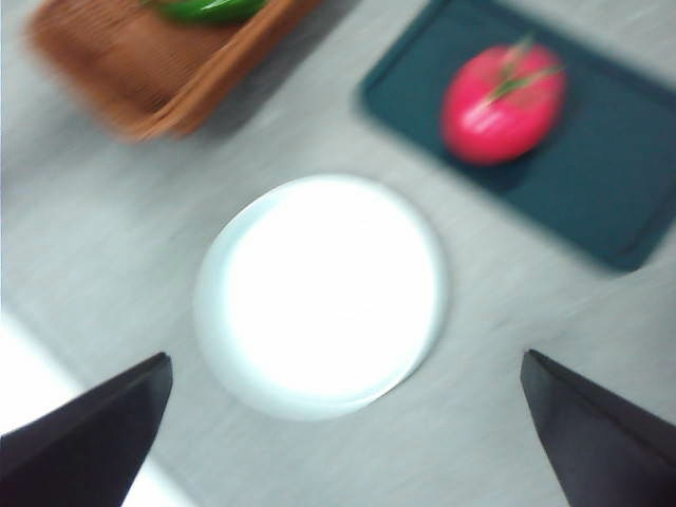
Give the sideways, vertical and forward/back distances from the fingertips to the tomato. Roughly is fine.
0.11 metres to the right, then 0.05 metres up, then 0.24 metres forward.

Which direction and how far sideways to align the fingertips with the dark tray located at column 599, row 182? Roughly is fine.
0.19 metres to the right.

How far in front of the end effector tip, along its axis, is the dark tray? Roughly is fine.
0.26 metres.

